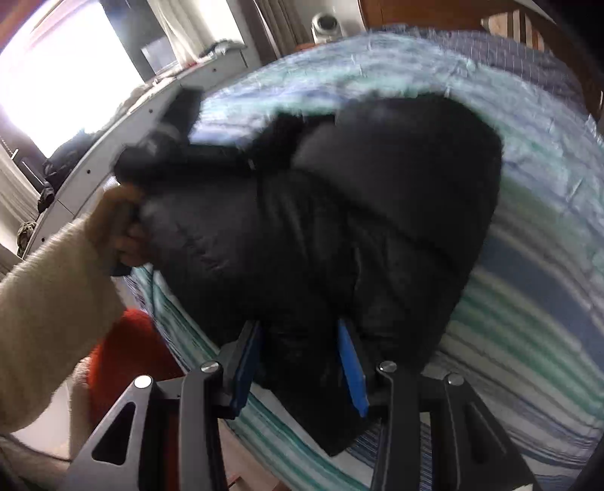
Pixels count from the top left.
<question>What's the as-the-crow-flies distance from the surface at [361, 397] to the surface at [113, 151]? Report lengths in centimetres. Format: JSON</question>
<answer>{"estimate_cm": 206.6}</answer>
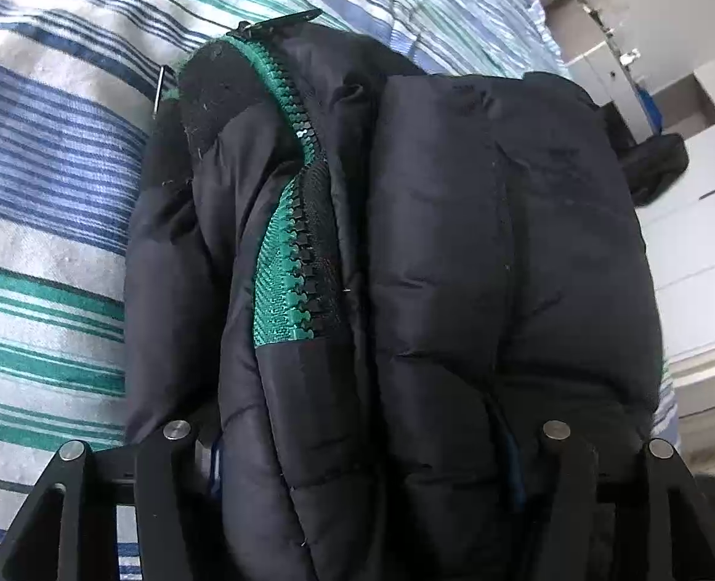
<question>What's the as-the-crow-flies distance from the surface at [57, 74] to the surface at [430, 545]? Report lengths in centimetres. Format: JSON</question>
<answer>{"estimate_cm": 18.9}</answer>
